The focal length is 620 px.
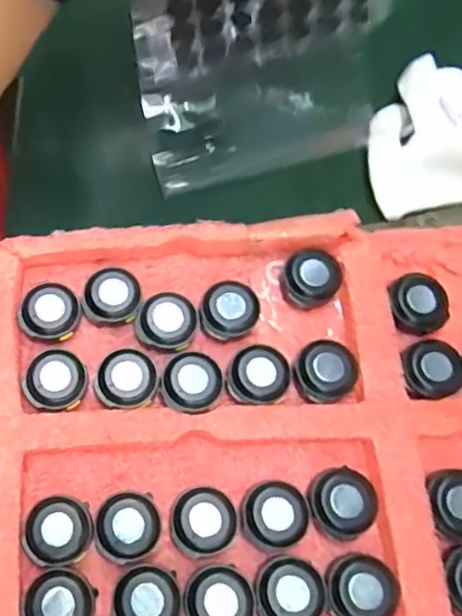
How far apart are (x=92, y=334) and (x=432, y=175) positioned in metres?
0.21

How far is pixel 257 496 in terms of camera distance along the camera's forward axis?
0.28 metres

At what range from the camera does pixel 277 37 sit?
359mm

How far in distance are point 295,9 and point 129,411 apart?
231 mm

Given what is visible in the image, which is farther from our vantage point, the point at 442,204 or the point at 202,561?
the point at 442,204

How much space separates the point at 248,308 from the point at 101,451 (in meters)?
0.10

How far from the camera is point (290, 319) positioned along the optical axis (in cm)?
32.6

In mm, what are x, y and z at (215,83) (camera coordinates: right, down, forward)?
(-11, -131, 374)

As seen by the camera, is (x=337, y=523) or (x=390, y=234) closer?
(x=337, y=523)

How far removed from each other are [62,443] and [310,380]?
0.12m

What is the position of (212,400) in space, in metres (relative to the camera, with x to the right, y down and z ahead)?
(-0.010, 0.044, 0.293)

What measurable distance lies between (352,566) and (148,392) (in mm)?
116

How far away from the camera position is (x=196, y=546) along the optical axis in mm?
265

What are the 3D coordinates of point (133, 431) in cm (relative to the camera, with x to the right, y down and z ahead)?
(-4.5, 5.7, 28.0)

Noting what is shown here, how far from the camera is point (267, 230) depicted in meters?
0.33

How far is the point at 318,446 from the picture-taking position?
303 millimetres

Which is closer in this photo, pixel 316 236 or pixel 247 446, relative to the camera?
pixel 247 446

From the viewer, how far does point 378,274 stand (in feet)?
1.08

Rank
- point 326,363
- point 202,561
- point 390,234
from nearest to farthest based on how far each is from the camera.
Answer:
point 202,561
point 326,363
point 390,234

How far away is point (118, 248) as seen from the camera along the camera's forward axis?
0.32m

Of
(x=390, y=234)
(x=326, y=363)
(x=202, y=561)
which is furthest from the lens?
(x=390, y=234)

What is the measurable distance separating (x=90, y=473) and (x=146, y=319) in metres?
0.08

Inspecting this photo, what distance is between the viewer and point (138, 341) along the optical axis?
12.12 inches
